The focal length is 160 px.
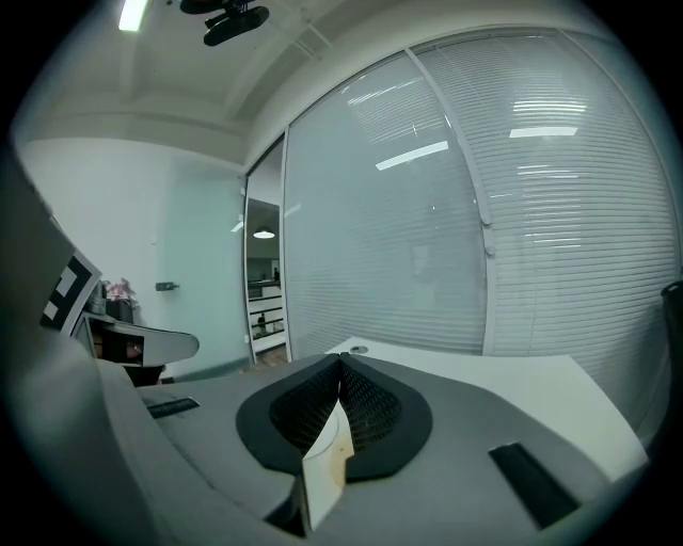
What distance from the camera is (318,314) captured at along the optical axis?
85.9cm

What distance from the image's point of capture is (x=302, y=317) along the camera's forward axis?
0.95m

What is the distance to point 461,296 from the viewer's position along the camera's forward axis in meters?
0.45

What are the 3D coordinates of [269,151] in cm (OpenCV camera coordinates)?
(-76.4, -125.5, 137.9)

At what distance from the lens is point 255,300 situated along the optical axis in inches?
81.00

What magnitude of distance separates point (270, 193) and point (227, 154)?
31.92 inches

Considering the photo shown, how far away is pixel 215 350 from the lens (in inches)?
52.60

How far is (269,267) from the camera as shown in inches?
119.41

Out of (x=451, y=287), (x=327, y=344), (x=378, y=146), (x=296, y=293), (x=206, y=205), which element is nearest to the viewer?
(x=451, y=287)

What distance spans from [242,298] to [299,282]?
3.689ft

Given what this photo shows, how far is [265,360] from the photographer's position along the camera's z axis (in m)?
1.75

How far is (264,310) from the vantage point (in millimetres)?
2145

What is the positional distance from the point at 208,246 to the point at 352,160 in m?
1.60

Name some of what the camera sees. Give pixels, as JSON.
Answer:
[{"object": "tabletop", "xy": [534, 389]}]

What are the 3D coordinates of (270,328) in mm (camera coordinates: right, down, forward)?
(-1134, 919, 2344)

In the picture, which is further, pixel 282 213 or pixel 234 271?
pixel 234 271

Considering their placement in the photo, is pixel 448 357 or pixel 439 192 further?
pixel 439 192

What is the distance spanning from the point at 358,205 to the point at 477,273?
1.772 feet
